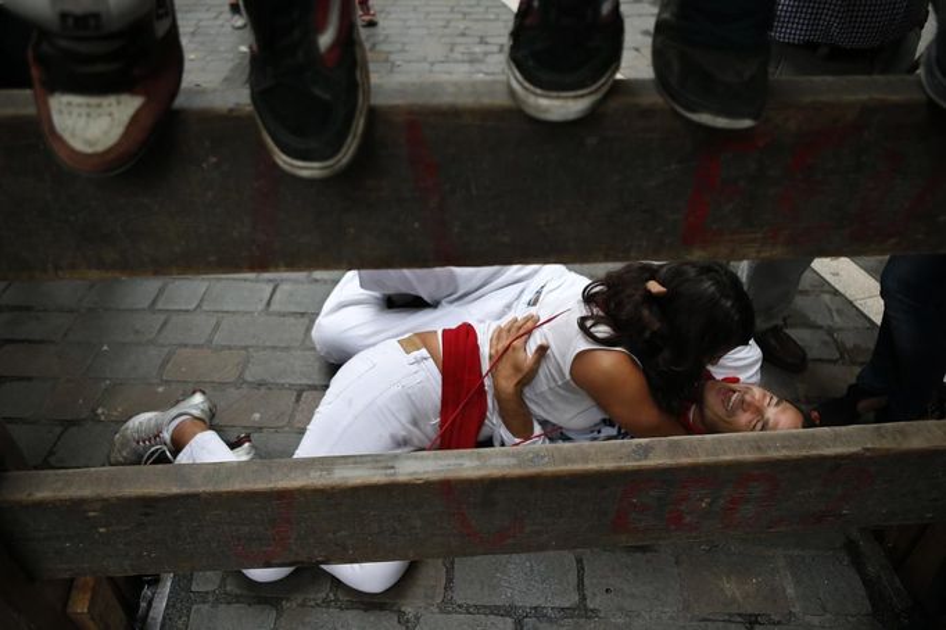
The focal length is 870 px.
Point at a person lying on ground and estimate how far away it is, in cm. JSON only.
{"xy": [515, 385], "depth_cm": 198.5}
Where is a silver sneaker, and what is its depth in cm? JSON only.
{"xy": [156, 432], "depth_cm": 213.8}
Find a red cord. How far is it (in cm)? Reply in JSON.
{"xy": [483, 379], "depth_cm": 204.1}
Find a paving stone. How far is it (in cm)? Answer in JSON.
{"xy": [518, 580], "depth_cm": 200.7}
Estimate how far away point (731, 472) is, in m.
1.482
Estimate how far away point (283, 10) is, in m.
1.134
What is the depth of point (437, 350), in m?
2.094
